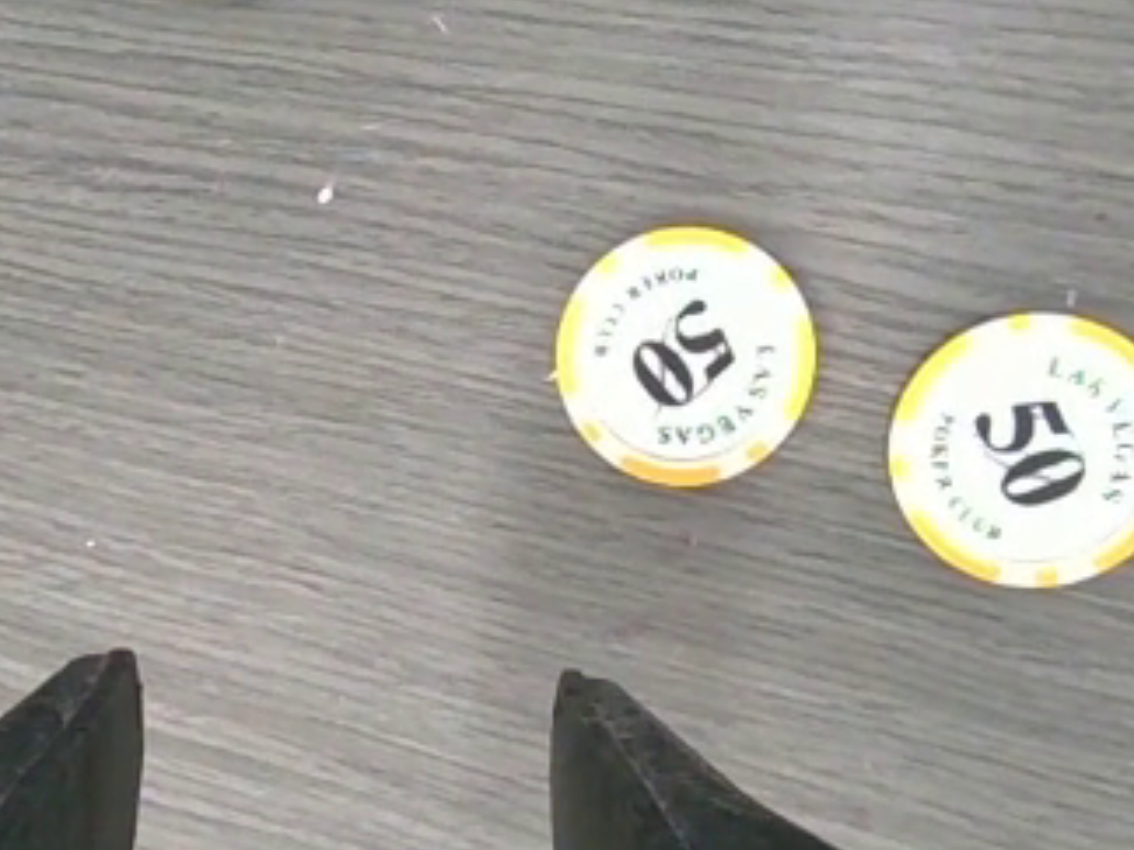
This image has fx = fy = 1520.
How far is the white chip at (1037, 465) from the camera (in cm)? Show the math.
Real size ≈ 3.9 cm
Edges: (1037, 316), (1037, 585)
Size in pixels = 585 − 316 = 269 px
Depth = focal length × real size ÷ size in pixels = 1520 × 3.9 ÷ 269 = 22.0 cm
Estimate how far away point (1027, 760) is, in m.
0.23
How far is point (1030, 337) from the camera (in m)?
0.22
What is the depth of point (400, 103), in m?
0.25
